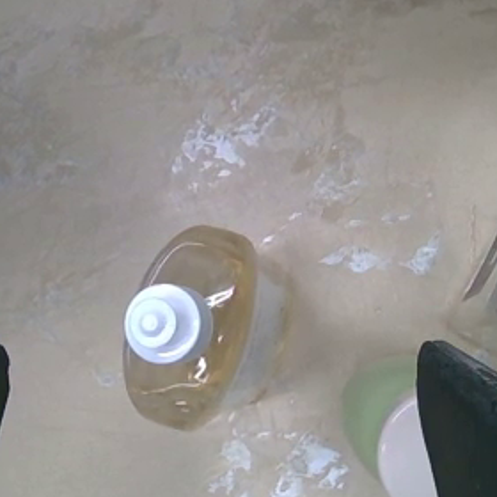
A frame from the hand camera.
### Width across the white screw cap at <165, 315>, please. Measure in metres.
0.034 m.

### How far away does the white screw cap at <165, 315> sit from the point where this was shot in metres?
0.250 m.

